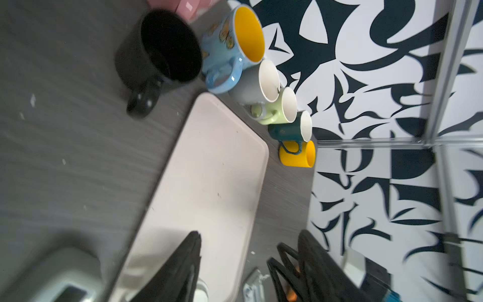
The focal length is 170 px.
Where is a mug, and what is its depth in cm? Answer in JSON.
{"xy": [232, 41], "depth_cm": 26.1}
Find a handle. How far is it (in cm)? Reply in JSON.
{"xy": [217, 89], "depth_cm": 29.9}
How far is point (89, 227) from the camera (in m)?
0.213
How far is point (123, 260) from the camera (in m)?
0.238
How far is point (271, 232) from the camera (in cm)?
53.1
